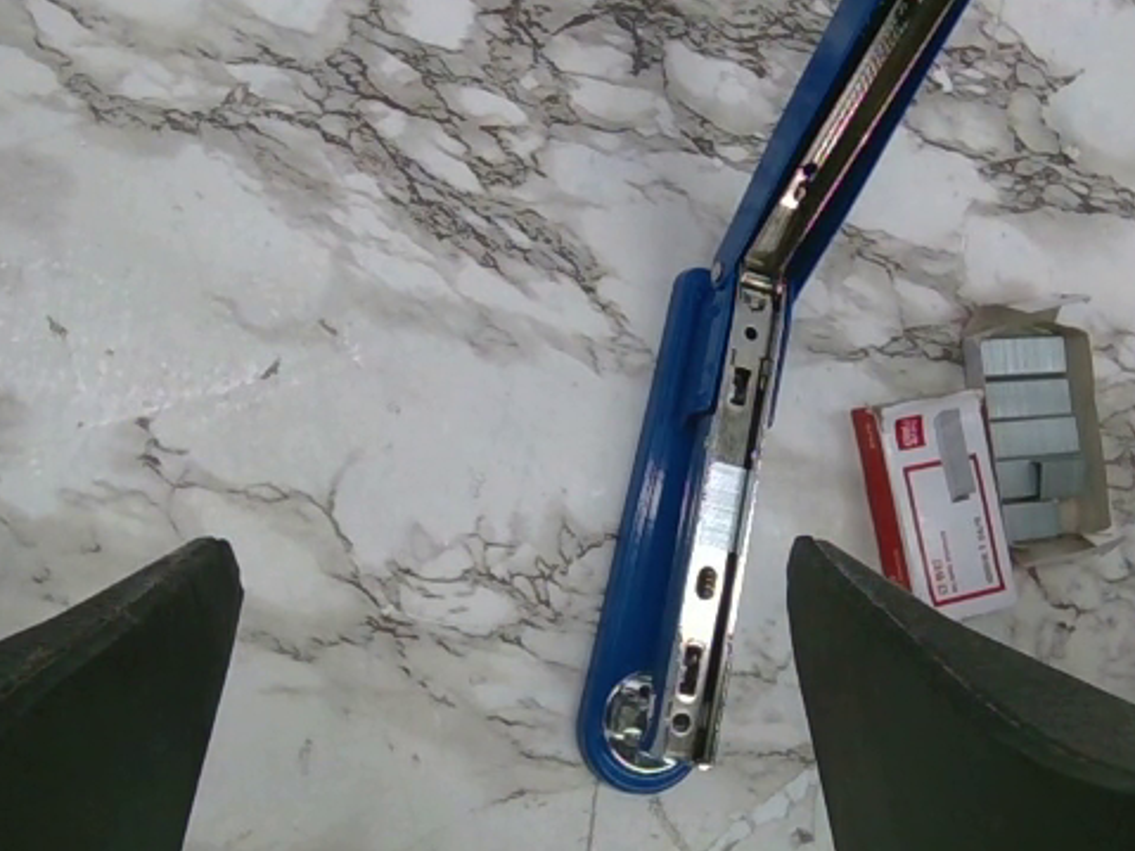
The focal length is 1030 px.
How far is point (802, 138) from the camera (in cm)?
26.2
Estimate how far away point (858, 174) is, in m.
0.269
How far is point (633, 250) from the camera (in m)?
0.311
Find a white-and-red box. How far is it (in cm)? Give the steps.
Position in the image: (922, 442)
Opposite edges: (875, 520), (997, 497)
Size in pixels = sqrt((997 - 875)**2 + (520 - 497)**2) = 124 px
True size ~ 3.9 cm
Distance = focal length * true size / size in pixels = 1030 * 3.9 / 124 = 32.4 cm
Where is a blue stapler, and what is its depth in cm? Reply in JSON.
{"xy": [671, 738], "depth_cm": 27.3}
